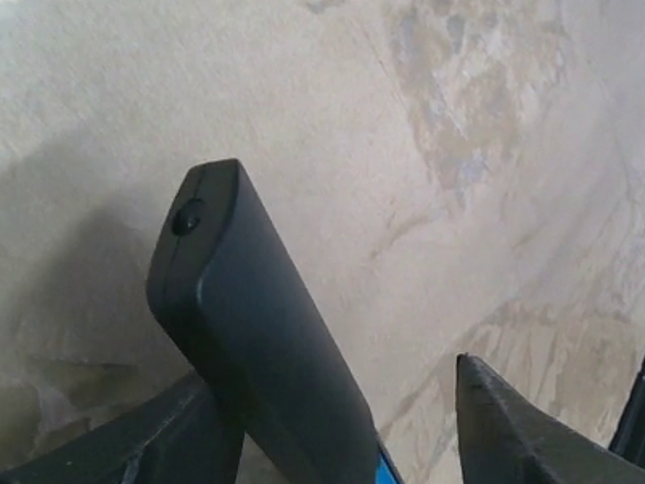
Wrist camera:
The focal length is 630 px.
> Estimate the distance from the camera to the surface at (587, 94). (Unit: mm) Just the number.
332
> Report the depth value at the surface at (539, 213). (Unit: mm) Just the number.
295
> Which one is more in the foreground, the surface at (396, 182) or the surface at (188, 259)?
surface at (188, 259)
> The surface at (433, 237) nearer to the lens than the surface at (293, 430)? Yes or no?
No
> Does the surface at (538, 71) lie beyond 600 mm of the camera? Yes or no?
No
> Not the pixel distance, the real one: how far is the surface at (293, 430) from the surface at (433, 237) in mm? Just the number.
128
